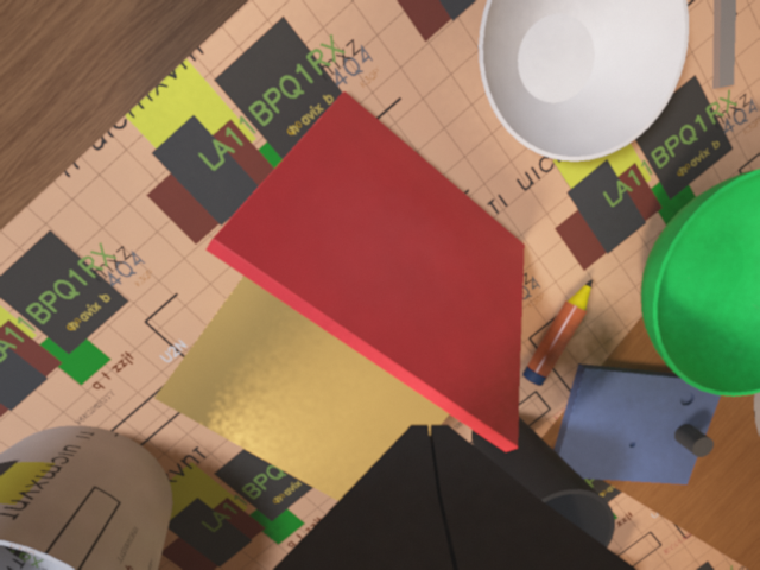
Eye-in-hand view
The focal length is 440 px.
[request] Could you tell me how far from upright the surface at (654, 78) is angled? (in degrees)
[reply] 45 degrees.
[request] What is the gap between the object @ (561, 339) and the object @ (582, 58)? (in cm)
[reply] 10 cm.
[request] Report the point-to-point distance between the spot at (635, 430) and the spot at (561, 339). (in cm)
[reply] 12 cm.
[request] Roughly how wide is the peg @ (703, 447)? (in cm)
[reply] 2 cm.
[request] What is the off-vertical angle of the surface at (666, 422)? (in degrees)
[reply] 90 degrees.
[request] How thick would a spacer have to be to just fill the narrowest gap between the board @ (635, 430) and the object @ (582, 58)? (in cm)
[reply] 17 cm.
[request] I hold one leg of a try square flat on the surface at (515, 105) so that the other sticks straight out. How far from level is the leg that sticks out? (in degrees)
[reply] 48 degrees.
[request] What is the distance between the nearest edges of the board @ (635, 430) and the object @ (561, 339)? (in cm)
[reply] 3 cm.
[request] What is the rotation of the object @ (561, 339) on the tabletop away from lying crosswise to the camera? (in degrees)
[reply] 64 degrees.
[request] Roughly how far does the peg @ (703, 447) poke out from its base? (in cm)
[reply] 2 cm.
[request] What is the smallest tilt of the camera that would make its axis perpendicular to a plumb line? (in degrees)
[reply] 74 degrees.
